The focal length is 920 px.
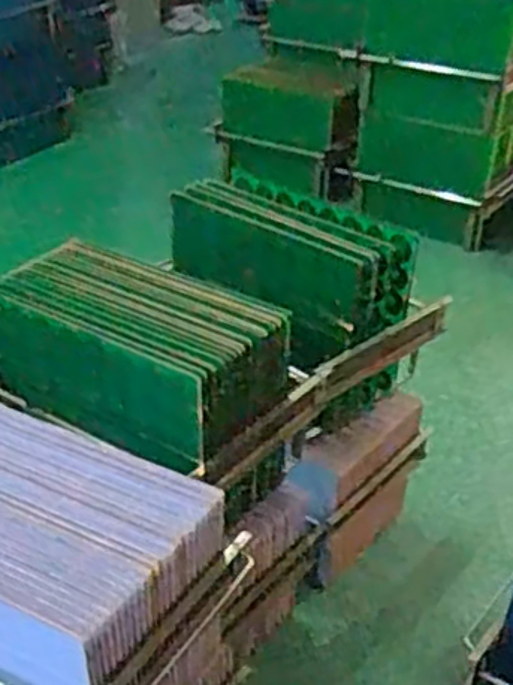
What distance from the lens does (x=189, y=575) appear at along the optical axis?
4.204ft

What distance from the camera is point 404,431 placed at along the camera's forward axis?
206.8 centimetres

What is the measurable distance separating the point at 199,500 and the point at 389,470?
2.674 ft

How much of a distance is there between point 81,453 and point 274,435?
439mm

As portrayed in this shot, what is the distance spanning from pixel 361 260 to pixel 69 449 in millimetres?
801

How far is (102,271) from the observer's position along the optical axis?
1.754m

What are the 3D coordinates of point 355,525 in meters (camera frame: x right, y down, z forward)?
(0.230, 0.430, 2.135)

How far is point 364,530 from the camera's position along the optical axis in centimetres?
214.7

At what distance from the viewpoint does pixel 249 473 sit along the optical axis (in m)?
1.679

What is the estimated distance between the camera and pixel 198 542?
130.0 cm

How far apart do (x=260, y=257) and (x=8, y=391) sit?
628mm

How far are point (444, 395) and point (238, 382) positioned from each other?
53.05 inches

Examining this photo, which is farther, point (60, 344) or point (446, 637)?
point (446, 637)

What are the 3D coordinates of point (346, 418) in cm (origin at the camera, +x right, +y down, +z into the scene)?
(19.1, 16.6, 199.3)

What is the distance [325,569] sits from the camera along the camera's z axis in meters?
2.127

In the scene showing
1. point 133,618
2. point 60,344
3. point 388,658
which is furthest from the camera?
point 388,658

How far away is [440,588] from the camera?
2.065 metres

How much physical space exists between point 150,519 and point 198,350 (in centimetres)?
38.1

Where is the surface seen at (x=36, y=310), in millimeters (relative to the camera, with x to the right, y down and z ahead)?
(-400, -56, 1669)

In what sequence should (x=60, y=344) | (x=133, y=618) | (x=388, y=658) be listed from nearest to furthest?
(x=133, y=618) < (x=60, y=344) < (x=388, y=658)

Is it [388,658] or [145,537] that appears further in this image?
[388,658]

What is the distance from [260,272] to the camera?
2.055 metres

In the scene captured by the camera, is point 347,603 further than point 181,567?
Yes
